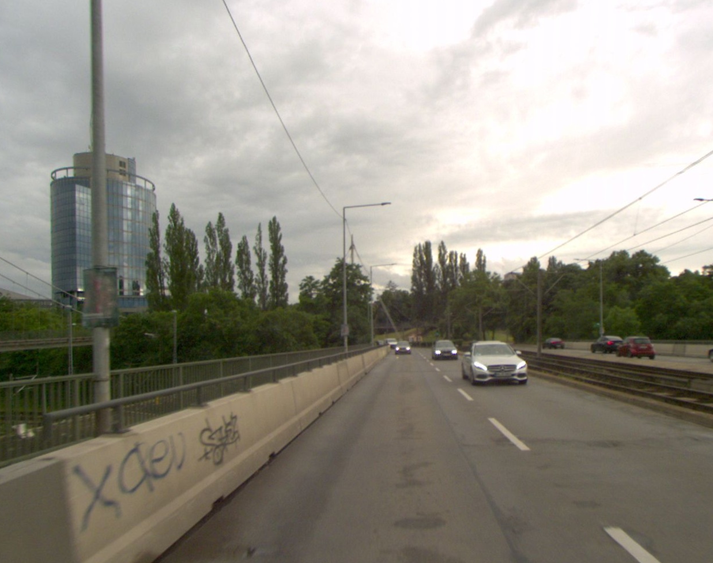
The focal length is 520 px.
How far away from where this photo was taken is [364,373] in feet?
72.9

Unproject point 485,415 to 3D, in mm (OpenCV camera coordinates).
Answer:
(2959, 3049, 11484)

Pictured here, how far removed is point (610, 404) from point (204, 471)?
10.5 metres

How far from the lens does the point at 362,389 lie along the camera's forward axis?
1707 centimetres

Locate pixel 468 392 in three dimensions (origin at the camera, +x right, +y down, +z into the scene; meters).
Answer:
(3.72, 3.66, 16.80)

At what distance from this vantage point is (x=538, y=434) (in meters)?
8.97

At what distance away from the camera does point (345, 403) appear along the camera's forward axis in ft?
44.9

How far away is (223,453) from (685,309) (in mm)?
74083

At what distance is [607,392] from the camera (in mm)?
15443

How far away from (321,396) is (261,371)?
3904 millimetres

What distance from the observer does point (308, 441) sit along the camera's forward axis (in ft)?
29.6

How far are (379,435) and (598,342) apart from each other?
225 feet

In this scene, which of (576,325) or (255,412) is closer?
(255,412)

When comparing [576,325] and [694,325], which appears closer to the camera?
[694,325]

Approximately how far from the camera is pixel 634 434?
345 inches

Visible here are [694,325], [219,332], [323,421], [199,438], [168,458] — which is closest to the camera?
[168,458]

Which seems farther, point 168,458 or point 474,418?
point 474,418

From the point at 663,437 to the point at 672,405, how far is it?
6069 mm

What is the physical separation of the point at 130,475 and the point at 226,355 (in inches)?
2881

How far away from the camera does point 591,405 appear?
12.6 m

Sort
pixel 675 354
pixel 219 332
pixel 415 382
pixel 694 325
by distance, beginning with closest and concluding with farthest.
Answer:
pixel 415 382 < pixel 675 354 < pixel 694 325 < pixel 219 332

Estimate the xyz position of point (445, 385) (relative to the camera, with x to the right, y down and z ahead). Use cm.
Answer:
(345, 398, 1960)

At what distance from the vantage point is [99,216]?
24.6 feet
